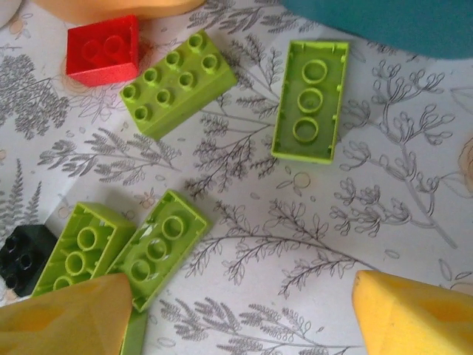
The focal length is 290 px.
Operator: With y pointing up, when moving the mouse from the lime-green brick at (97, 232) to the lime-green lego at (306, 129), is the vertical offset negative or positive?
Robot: positive
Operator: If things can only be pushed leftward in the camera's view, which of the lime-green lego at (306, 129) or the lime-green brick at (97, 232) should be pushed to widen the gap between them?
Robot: the lime-green brick
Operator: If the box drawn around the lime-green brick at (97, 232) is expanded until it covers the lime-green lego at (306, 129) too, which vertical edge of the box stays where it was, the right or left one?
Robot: left
